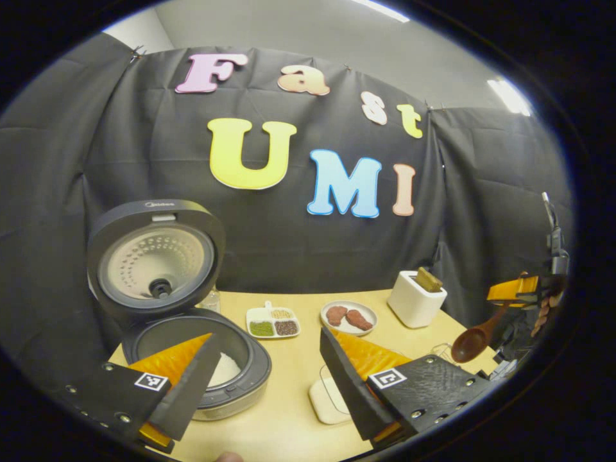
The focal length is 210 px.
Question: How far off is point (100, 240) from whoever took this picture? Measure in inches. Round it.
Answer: Estimated at 6 in.

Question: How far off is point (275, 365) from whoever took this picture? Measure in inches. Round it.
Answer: Estimated at 17 in.

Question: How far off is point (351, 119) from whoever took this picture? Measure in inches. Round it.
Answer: Estimated at 34 in.

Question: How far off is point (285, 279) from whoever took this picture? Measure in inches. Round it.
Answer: Estimated at 36 in.

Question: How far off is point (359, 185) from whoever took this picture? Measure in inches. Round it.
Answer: Estimated at 37 in.

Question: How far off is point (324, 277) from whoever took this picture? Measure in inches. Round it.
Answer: Estimated at 39 in.

